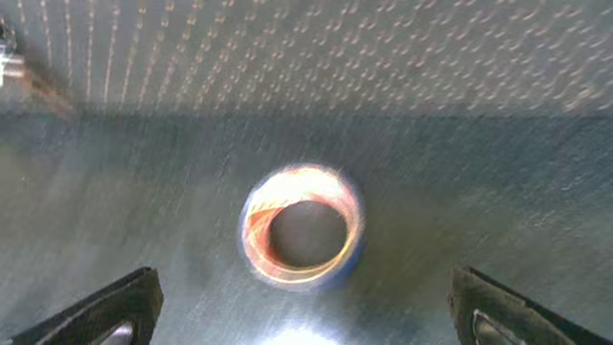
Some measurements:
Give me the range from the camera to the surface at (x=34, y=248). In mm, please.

About 339 mm.

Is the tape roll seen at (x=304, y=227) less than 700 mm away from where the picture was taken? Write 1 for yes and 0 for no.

1

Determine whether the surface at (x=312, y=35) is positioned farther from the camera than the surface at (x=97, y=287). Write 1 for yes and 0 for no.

0

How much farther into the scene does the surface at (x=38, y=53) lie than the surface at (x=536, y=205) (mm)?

It's 67 mm deeper.

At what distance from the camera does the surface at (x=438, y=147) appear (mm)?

293 mm, roughly.

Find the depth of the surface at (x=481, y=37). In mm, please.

Close to 232 mm.

